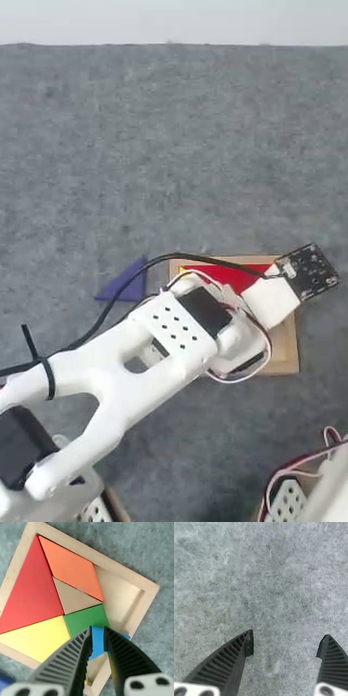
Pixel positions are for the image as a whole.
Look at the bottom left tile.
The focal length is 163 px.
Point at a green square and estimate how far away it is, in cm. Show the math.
Pixel: (88, 619)
Endpoints: (67, 626), (105, 614)
Span in pixels = √((105 − 67)² + (626 − 614)²) = 40 px
True span ≈ 3.5 cm
Distance from the camera = focal length × true span / span in pixels = 163 × 3.5 / 40 = 14.3 cm
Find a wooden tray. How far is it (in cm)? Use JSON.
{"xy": [151, 590], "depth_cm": 13.6}
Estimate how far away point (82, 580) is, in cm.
13.7
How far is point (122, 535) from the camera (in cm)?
13.7
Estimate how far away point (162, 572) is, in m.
0.141
